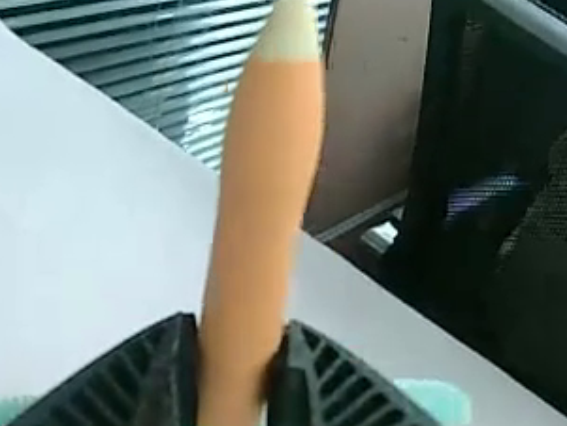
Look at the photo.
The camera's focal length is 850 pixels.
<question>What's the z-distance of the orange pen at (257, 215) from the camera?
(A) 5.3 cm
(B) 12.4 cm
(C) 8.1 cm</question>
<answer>B</answer>
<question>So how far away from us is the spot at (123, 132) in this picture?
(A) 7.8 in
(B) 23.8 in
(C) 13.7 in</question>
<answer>B</answer>
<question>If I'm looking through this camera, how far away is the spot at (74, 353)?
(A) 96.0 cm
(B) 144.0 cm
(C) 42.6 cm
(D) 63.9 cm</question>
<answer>C</answer>
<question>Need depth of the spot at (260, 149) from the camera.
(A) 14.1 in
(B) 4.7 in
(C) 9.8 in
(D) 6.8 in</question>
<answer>B</answer>
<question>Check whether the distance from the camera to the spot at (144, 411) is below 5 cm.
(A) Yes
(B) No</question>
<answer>B</answer>
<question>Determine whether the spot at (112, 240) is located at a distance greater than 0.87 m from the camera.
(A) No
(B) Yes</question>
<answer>A</answer>
